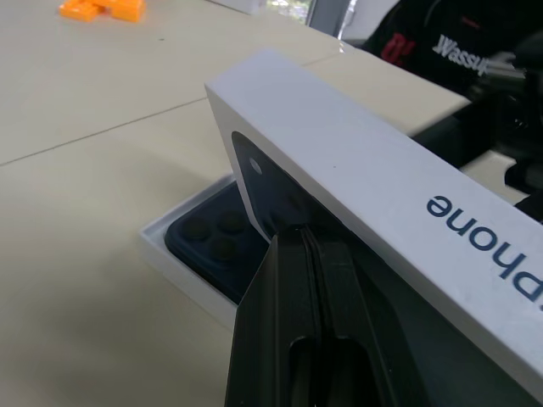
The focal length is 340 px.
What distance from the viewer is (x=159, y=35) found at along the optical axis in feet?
1.246

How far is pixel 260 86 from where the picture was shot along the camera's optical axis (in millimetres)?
101

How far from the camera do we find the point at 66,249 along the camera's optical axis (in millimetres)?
160

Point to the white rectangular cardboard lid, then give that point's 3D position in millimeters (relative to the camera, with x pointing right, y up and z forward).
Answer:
[356,187], at (20, 4, 78)

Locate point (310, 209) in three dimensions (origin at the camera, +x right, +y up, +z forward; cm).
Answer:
(1.1, -0.1, 9.3)

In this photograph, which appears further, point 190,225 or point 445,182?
point 190,225

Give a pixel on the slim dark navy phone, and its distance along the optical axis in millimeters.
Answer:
(208, 242), 163 millimeters

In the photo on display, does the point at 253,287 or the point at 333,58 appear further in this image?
the point at 333,58

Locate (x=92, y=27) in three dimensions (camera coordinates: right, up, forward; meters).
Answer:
(-0.190, 0.189, 0.350)

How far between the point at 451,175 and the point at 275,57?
66 millimetres

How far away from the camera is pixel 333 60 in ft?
1.577

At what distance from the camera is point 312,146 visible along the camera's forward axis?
0.087 m

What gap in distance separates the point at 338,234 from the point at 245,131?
4.1 centimetres

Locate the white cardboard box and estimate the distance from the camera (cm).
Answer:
(165, 249), 16.2 cm

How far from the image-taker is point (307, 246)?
7.8 centimetres

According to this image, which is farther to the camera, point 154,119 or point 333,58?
point 333,58

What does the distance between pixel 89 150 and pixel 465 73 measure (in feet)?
2.664

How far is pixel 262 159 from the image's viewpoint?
0.331 feet

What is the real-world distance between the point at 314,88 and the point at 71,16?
1.239 ft

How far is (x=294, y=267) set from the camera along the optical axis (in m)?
0.069
